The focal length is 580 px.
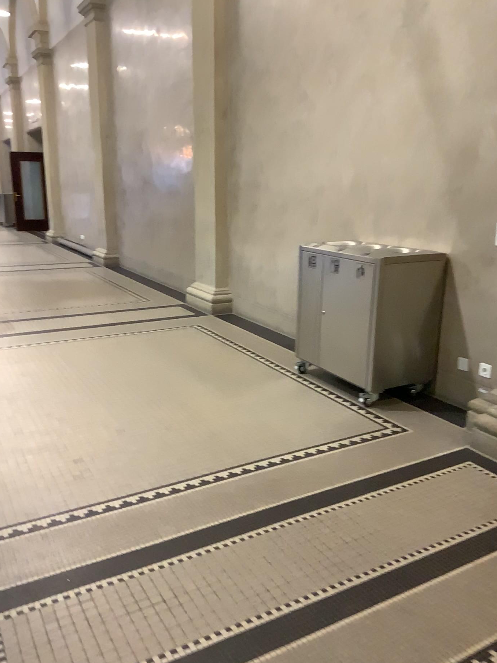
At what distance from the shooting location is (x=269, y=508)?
2.66m

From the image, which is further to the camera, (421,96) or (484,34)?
(421,96)

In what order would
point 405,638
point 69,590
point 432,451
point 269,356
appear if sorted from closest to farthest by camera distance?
point 405,638 < point 69,590 < point 432,451 < point 269,356

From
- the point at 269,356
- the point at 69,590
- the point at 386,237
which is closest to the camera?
the point at 69,590

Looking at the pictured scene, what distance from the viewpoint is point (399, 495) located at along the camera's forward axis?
9.16 ft

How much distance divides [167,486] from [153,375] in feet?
5.48

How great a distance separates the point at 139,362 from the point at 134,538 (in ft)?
7.96

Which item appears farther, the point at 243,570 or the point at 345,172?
the point at 345,172

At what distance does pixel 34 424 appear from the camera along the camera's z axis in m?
3.54

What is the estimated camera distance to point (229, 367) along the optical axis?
463cm

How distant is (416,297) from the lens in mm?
4024

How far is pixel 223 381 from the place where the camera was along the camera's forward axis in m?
4.32

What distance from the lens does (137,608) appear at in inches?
79.4

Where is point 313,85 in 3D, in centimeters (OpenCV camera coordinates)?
(55, -207, 486)

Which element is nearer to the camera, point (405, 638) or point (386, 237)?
point (405, 638)

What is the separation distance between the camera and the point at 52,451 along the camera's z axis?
3.18 meters

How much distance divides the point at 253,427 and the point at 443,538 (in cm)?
138

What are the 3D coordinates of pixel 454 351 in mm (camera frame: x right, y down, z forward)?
(1404, 136, 3931)

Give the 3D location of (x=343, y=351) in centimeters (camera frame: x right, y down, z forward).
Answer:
(69, 14, 418)

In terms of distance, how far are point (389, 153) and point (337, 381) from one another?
172cm

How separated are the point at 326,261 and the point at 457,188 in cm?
99

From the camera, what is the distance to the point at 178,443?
3301 mm

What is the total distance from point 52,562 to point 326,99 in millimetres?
4019
